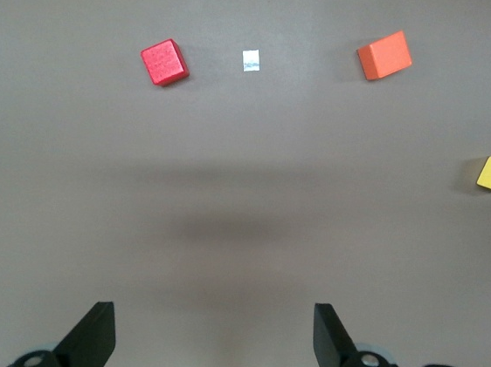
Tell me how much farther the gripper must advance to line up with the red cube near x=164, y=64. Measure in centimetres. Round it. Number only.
32
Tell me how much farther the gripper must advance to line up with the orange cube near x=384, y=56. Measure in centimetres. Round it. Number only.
33
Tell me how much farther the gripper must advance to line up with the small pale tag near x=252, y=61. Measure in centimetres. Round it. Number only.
37
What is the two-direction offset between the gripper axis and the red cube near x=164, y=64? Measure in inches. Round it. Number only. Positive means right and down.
[-4, -8]
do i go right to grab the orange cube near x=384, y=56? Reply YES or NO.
YES.
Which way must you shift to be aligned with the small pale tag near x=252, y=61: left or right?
right
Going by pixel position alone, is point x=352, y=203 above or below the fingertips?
Above.
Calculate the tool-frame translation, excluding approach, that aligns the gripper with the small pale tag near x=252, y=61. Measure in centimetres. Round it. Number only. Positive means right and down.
[3, -22]
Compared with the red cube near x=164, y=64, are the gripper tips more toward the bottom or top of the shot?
Bottom.
